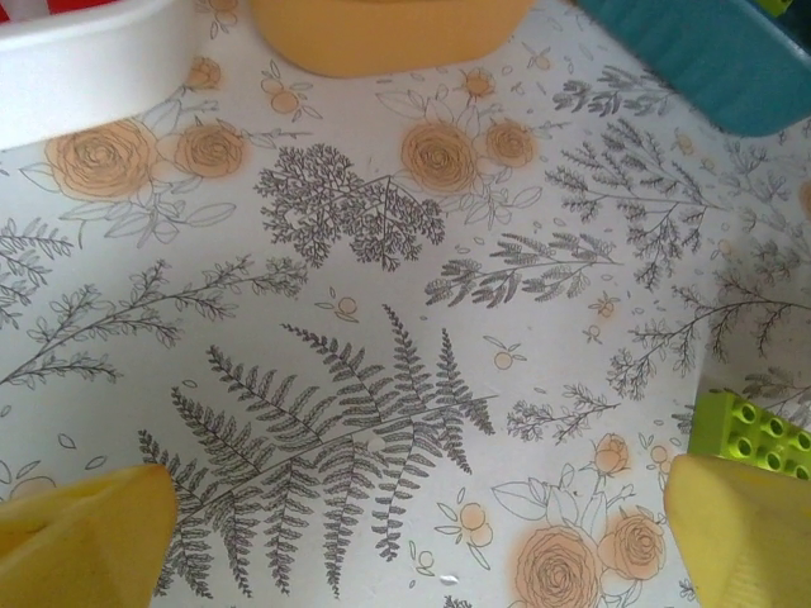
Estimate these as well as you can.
Query: where's the teal container at (736, 60) from the tool tip, lateral vertical and depth
(in cm) Answer in a sentence.
Result: The hand-frame displacement from the fingertips to the teal container at (736, 60) is 17.3 cm to the right, 7.6 cm up and 22.5 cm forward.
Query: where's the shallow white plastic tray at (89, 69) from the tool tip, lateral vertical and depth
(in cm) Answer in a sentence.
Result: The hand-frame displacement from the fingertips to the shallow white plastic tray at (89, 69) is 10.8 cm to the left, 7.2 cm up and 11.0 cm forward.
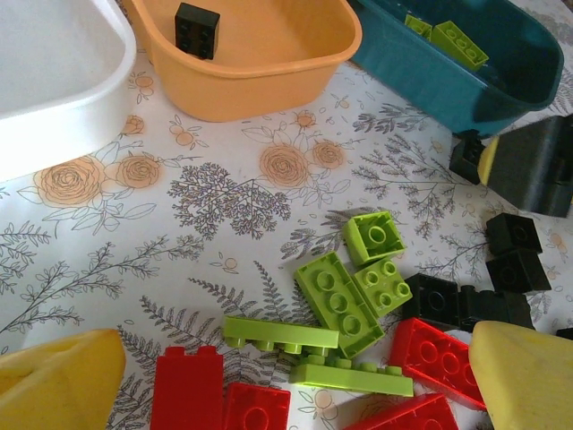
Query: where's the shallow orange plastic tray at (281, 48) from the tool tip, lateral vertical and depth
(in cm) Answer in a sentence.
Result: The hand-frame displacement from the fingertips to the shallow orange plastic tray at (281, 48) is 1.1 cm to the left, 7.0 cm up and 29.6 cm forward.
Query: where's the smooth white tray at (66, 49) from the tool tip, lateral vertical and depth
(in cm) Answer in a sentence.
Result: The hand-frame displacement from the fingertips to the smooth white tray at (66, 49) is 17.1 cm to the left, 7.1 cm up and 21.9 cm forward.
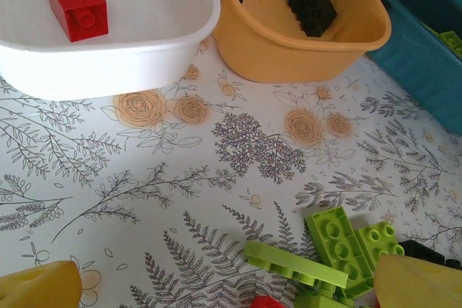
Query: where's the small red plastic brick at (77, 4) from the tool tip, lateral vertical and depth
(in cm) Answer in a sentence.
Result: The hand-frame displacement from the fingertips to the small red plastic brick at (77, 4) is 10.6 cm to the left, 8.4 cm up and 17.2 cm forward.
Query: where's the white tray at (160, 20) from the tool tip, lateral vertical and depth
(in cm) Answer in a sentence.
Result: The hand-frame displacement from the fingertips to the white tray at (160, 20) is 5.9 cm to the left, 7.3 cm up and 23.2 cm forward.
